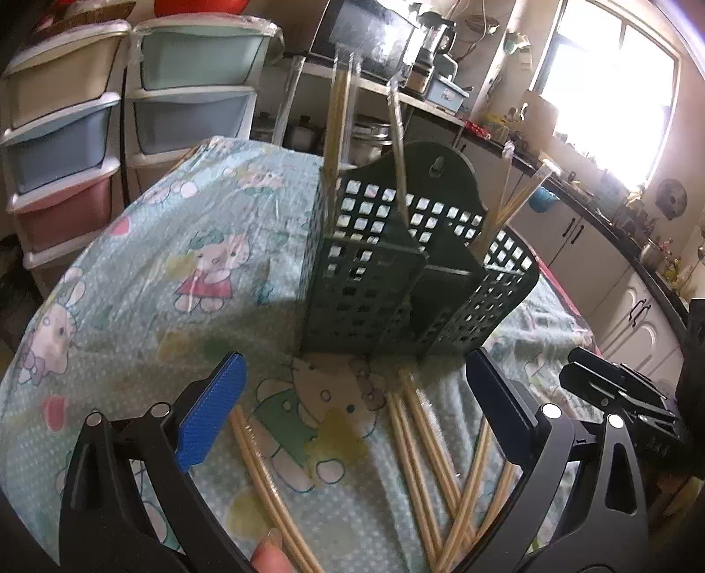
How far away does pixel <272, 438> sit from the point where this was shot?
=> about 14.6 cm
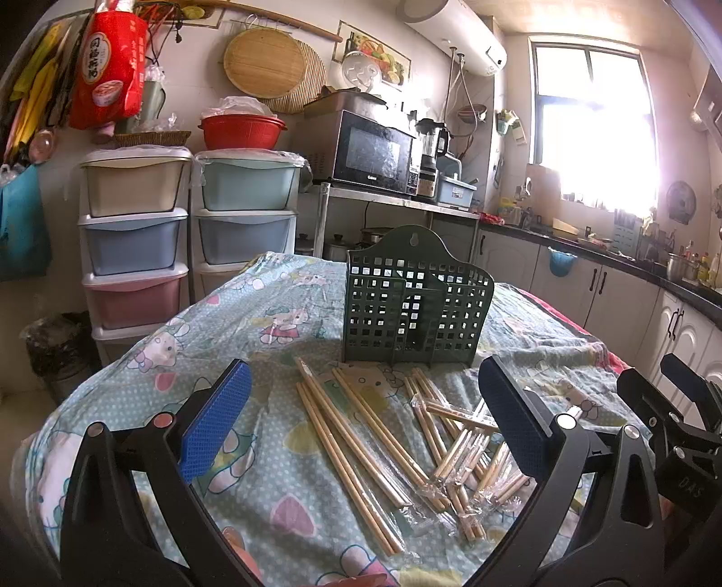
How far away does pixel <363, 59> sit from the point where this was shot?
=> about 108.8 cm
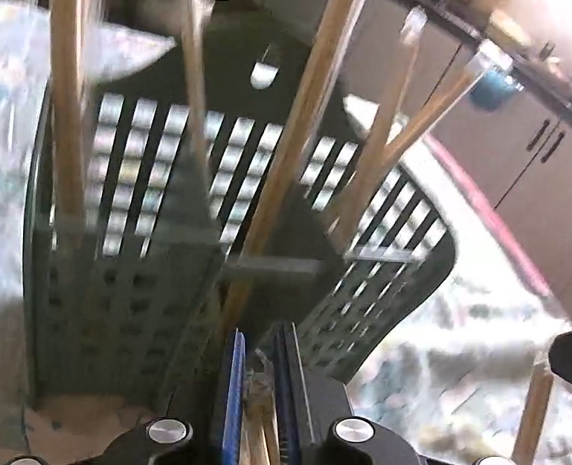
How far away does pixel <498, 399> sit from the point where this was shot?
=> about 31.6 cm
